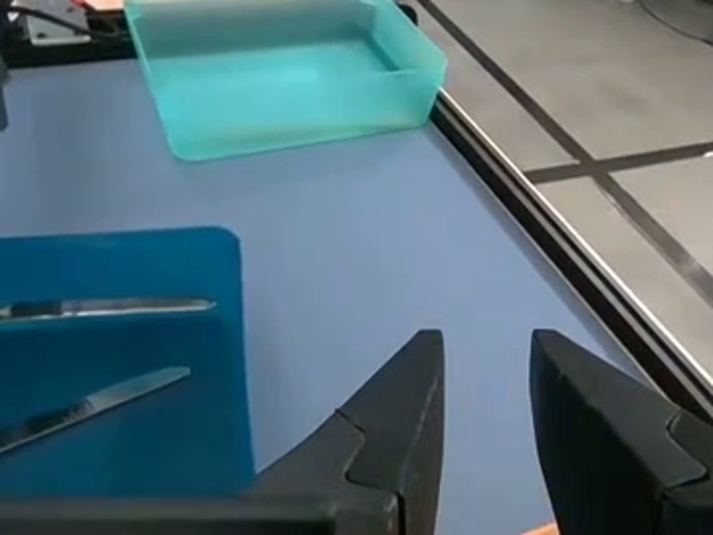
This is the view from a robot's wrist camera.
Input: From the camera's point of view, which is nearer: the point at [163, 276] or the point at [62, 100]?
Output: the point at [163, 276]
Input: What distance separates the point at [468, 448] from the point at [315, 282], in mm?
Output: about 160 mm
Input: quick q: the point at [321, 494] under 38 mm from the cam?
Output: no
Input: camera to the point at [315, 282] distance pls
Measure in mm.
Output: about 464 mm
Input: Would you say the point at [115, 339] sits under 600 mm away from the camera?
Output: yes
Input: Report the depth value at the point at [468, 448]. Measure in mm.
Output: about 376 mm
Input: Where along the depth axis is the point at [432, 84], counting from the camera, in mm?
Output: about 580 mm
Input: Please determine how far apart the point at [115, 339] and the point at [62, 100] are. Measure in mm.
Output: about 291 mm
